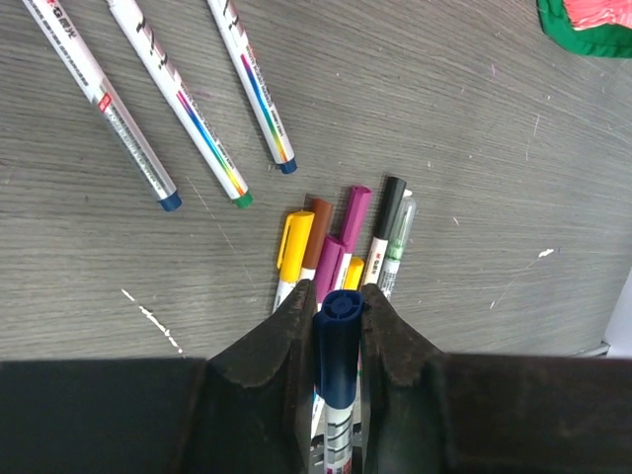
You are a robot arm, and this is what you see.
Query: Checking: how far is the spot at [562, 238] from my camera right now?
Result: 443 mm.
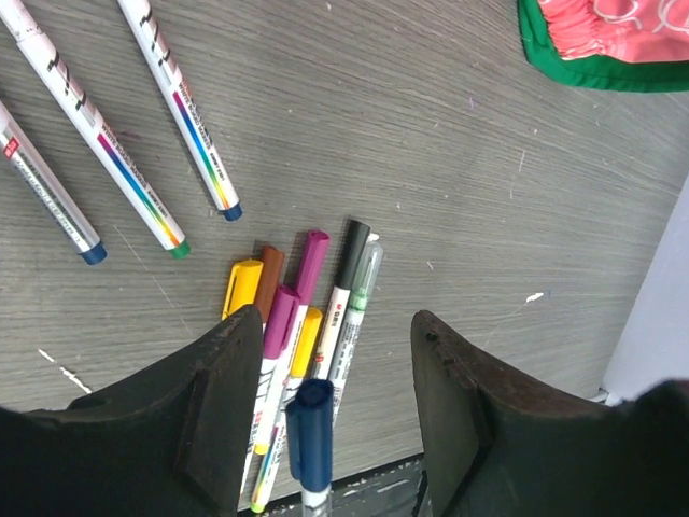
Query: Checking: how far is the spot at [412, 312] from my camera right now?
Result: 342 mm.
